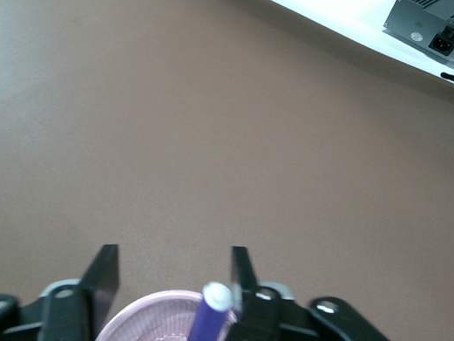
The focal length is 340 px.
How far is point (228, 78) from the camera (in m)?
0.442
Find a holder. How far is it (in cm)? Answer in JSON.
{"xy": [153, 317], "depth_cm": 24.4}
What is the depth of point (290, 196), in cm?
33.1
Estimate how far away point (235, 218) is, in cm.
31.4
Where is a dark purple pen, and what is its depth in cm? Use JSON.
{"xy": [212, 313], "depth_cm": 14.8}
